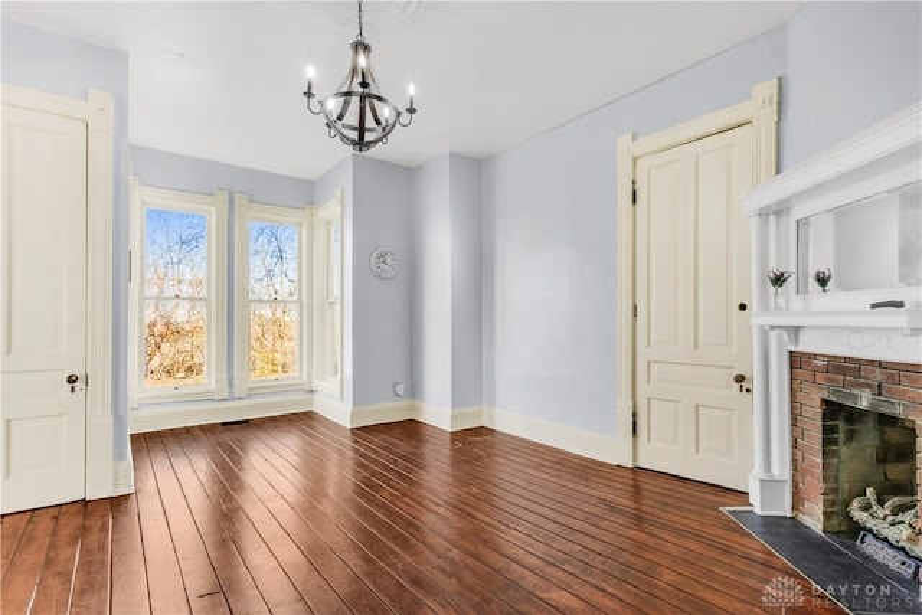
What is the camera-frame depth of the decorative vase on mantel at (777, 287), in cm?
279.5
